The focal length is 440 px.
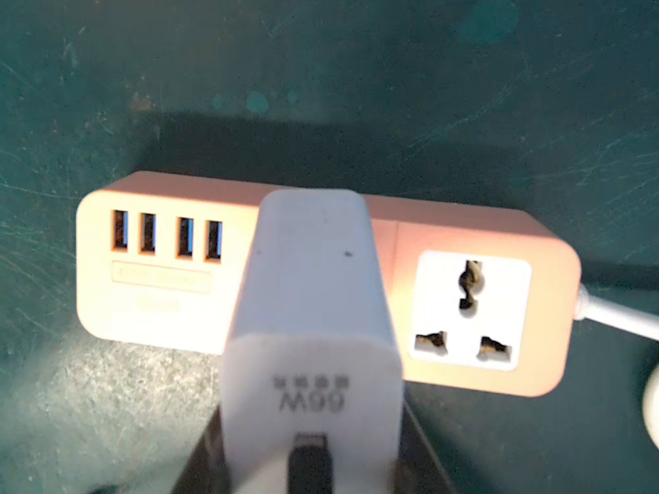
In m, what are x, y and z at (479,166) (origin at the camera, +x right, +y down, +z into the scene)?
(0.054, -0.028, 0.162)

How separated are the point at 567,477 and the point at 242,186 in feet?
0.54

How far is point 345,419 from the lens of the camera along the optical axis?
0.07 meters

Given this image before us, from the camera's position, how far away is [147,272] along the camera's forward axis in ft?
0.47

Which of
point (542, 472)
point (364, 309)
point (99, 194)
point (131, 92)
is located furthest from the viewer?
point (542, 472)

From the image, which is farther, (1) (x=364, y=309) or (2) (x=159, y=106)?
(2) (x=159, y=106)

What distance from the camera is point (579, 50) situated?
15.0cm

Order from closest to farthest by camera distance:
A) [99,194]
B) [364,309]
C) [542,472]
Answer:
[364,309] < [99,194] < [542,472]

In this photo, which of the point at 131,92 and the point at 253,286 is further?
the point at 131,92

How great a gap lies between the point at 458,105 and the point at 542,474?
0.14 meters

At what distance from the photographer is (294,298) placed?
0.07 metres

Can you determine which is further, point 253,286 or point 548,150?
point 548,150

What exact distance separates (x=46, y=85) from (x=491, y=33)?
16.6 cm

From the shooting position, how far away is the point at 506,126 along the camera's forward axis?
158 millimetres

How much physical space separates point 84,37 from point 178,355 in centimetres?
12.3

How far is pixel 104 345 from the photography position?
187 millimetres

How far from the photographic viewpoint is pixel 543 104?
15.6 centimetres

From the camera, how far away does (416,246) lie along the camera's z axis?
0.14 metres

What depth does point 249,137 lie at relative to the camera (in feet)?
0.53

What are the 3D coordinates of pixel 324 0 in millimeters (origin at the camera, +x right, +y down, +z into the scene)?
(-2, -82, 147)

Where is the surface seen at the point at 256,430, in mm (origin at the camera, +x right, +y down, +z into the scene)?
(-11, 25, 71)

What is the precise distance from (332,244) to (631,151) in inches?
5.10

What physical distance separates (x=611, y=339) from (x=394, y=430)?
0.464 ft
